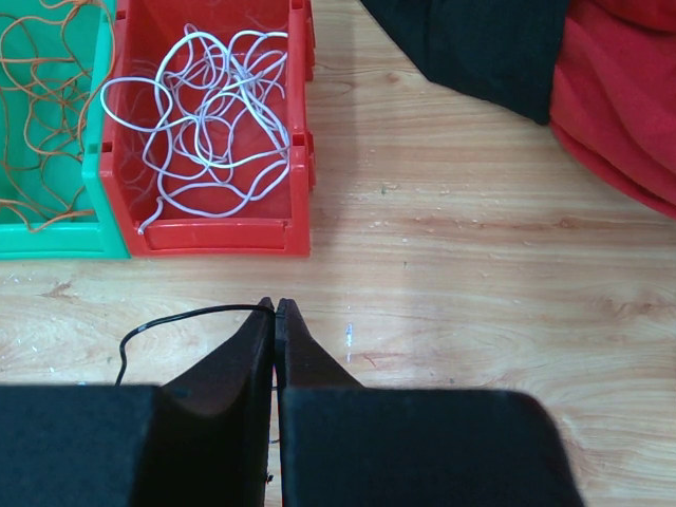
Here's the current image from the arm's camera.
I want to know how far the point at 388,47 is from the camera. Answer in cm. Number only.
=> 34.8
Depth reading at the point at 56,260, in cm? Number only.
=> 32.2
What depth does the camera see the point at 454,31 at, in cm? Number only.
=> 29.9
